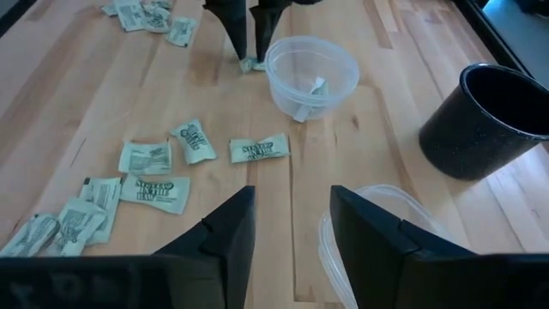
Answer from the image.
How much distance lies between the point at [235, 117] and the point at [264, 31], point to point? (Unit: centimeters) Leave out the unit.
10.8
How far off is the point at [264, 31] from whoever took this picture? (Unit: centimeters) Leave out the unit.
32.9
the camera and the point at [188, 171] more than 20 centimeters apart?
yep
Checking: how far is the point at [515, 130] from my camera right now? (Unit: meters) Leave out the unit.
0.237
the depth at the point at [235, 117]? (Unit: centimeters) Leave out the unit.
32.0
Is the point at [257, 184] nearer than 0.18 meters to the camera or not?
nope
